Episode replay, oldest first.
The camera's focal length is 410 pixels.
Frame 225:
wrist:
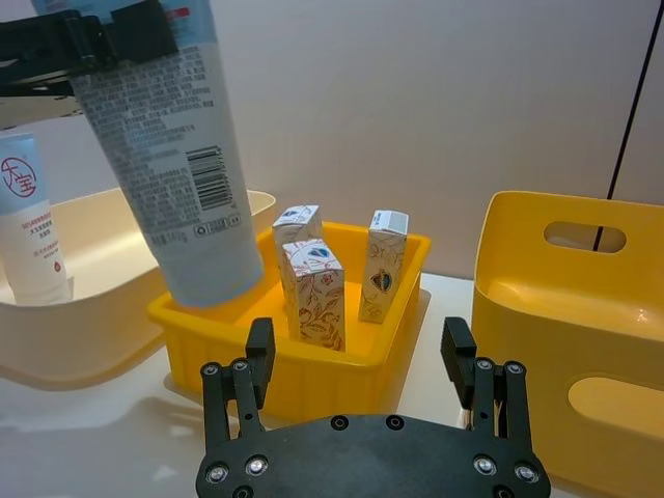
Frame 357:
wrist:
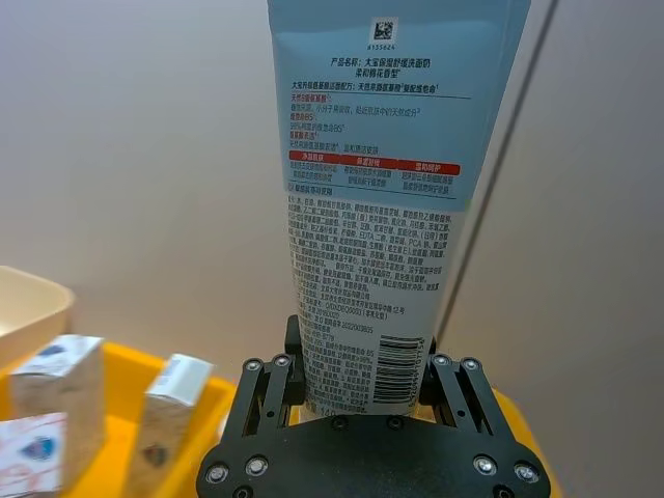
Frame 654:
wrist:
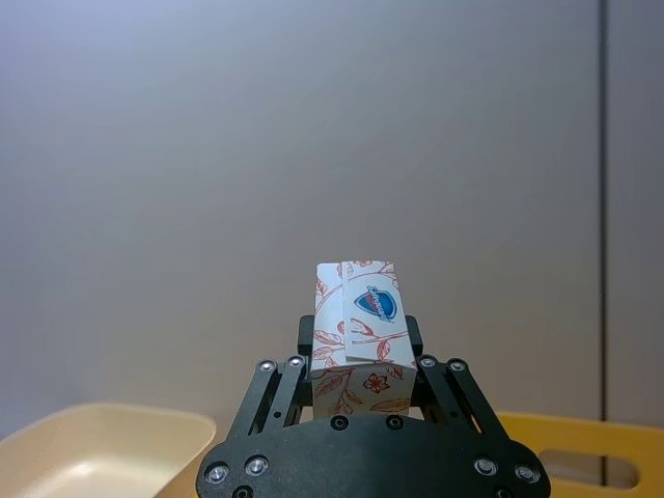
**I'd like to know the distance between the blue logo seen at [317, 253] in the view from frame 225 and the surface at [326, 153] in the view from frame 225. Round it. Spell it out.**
Twenty-five centimetres.

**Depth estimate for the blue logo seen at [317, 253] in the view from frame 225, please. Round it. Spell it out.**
Thirty-two centimetres.

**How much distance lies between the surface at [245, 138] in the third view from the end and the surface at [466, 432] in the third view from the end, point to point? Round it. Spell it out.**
Fifty-two centimetres.

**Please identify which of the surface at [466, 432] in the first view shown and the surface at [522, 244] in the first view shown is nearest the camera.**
The surface at [466, 432] in the first view shown.

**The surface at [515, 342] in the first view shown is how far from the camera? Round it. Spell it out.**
Twenty-two centimetres.

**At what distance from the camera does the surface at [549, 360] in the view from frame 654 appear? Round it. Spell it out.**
Thirty-seven centimetres.

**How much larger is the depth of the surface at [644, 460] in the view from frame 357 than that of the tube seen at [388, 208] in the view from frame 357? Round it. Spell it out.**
Thirty centimetres.

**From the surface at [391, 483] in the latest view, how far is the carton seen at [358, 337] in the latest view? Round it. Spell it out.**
Five centimetres.

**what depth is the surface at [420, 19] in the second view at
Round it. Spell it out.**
Nine centimetres.

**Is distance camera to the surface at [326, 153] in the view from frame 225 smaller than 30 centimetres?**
No.

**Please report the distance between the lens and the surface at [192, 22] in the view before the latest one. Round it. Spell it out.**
Thirty-nine centimetres.

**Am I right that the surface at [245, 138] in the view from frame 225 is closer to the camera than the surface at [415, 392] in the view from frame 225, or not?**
No.

